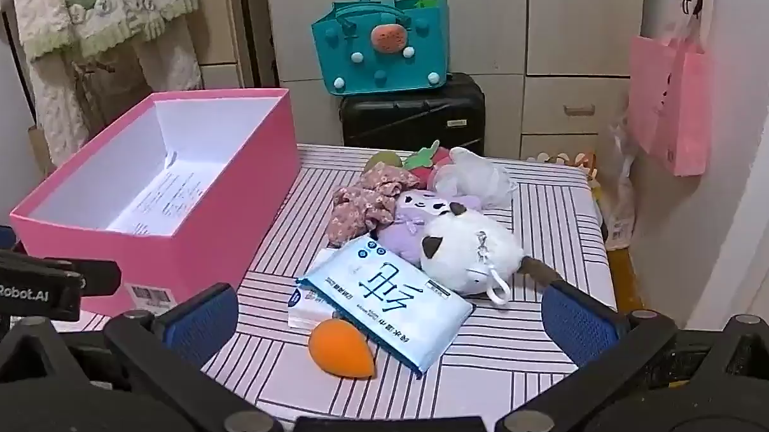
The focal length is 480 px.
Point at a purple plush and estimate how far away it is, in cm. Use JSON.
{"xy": [418, 205], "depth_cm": 44.6}
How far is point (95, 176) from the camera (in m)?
0.453
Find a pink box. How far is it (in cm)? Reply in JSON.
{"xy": [177, 194], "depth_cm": 54.1}
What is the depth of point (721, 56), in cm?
73.2
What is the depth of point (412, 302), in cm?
35.7
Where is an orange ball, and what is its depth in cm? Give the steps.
Position in the image: (339, 351)
Edges: (308, 348), (369, 348)
Span in the image = 369 - 308 = 61 px
True span ≈ 4.3 cm
Distance from the camera = focal length × true span / span in the image = 480 × 4.3 / 61 = 33.8 cm
